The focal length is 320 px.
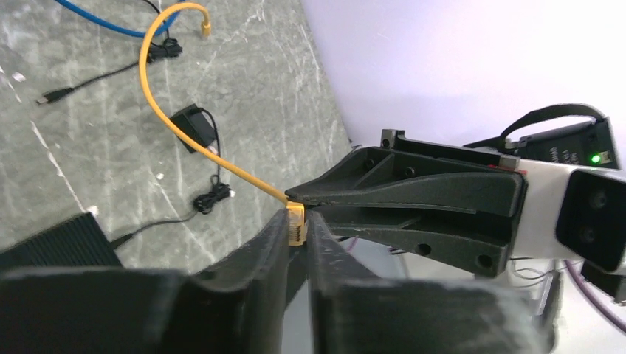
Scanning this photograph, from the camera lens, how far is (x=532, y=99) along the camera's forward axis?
2.108ft

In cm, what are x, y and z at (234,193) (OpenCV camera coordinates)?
(-10.8, 2.0, 44.2)

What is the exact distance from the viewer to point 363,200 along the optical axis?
0.18 meters

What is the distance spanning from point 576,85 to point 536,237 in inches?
24.14

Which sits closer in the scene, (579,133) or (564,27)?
(579,133)

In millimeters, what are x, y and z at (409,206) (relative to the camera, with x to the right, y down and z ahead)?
(54, 16, 177)

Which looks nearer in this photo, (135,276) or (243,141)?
(135,276)

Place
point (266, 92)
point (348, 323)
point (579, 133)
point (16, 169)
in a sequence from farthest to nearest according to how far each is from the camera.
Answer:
point (266, 92) > point (16, 169) > point (579, 133) > point (348, 323)

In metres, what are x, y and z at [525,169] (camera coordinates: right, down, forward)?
(0.116, -0.005, 0.171)

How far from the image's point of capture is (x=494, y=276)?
0.17 metres

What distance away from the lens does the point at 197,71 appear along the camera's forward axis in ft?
1.40

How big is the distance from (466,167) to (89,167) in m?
0.32

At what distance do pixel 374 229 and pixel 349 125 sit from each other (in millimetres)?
684

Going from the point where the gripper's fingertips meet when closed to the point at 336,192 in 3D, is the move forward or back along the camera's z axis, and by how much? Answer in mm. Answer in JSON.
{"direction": "forward", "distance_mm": 27}

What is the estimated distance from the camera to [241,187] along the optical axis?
1.492 ft

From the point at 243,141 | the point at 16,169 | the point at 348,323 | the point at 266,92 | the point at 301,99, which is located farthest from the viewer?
the point at 301,99

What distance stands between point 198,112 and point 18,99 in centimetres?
15.7

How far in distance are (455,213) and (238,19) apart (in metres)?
0.48

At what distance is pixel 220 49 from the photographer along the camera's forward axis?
0.47 metres

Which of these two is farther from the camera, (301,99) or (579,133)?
(301,99)

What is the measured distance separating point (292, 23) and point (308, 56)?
7.4cm

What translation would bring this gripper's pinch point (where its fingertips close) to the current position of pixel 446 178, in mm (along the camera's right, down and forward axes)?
(79, -18, 24)

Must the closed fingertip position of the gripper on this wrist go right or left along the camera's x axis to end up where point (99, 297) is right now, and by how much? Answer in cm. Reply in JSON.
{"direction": "left", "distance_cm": 1.6}

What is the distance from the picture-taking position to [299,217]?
0.539ft

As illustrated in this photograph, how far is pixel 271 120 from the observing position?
21.37 inches

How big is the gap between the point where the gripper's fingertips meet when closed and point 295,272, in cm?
38.8

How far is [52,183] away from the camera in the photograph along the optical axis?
26.8cm
